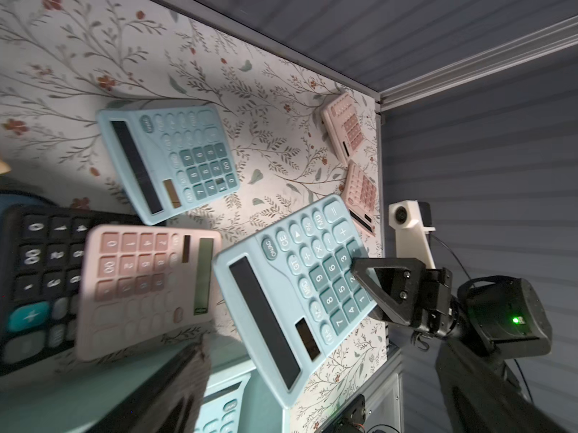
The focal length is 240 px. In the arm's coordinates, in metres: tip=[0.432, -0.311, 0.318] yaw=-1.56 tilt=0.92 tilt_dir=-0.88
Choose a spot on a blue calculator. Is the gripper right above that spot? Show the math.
Blue calculator: pixel (169, 152)
Spot straight below the gripper: (226, 308)
Gap right in the picture: about 0.012 m, after correcting for the viewing angle (in raw pixels, the point is left of the landing spot)
Gap up in the picture: about 0.138 m
Picture right, in the arm's axes = (cos(yaw), sin(yaw)) = (cos(-1.56), sin(-1.56)) = (0.011, -1.000)
Picture up, in the arm's axes = (-sin(yaw), cos(yaw)) = (1.000, 0.011)
Move = gap right * picture right + gap up * picture up = 0.012 * (0.011, -1.000) + 0.138 * (1.000, 0.011) = (0.138, -0.010) m
Target = tip + move = (0.432, -0.311) + (0.138, -0.010) = (0.570, -0.321) m
Distance to move = sqrt(0.138^2 + (-0.010)^2) = 0.138 m
Lined up (within 0.02 m)? 0.138 >= 0.02, so no
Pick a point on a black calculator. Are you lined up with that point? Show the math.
Black calculator: pixel (42, 268)
Spot straight below the gripper: (226, 308)
Gap right in the picture: about -0.086 m
Gap up in the picture: about 0.019 m
Picture right, in the arm's axes = (cos(yaw), sin(yaw)) = (cos(-1.56), sin(-1.56)) = (0.011, -1.000)
Picture up, in the arm's axes = (-sin(yaw), cos(yaw)) = (1.000, 0.011)
Move = gap right * picture right + gap up * picture up = -0.086 * (0.011, -1.000) + 0.019 * (1.000, 0.011) = (0.018, 0.086) m
Target = tip + move = (0.432, -0.311) + (0.018, 0.086) = (0.450, -0.225) m
Distance to move = sqrt(0.018^2 + 0.086^2) = 0.088 m
Lined up (within 0.02 m)? 0.088 >= 0.02, so no
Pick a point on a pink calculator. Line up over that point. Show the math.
Pink calculator: pixel (150, 287)
Spot straight below the gripper: (226, 308)
Gap right in the picture: about -0.006 m
Gap up in the picture: about -0.013 m, after correcting for the viewing angle (in raw pixels, the point is above the landing spot)
Picture right, in the arm's axes = (cos(yaw), sin(yaw)) = (cos(-1.56), sin(-1.56)) = (0.011, -1.000)
Picture up, in the arm's axes = (-sin(yaw), cos(yaw)) = (1.000, 0.011)
Move = gap right * picture right + gap up * picture up = -0.006 * (0.011, -1.000) + (-0.013) * (1.000, 0.011) = (-0.013, 0.006) m
Target = tip + move = (0.432, -0.311) + (-0.013, 0.006) = (0.419, -0.305) m
Distance to move = sqrt((-0.013)^2 + 0.006^2) = 0.014 m
Already lined up (within 0.02 m)? 0.014 < 0.02, so yes
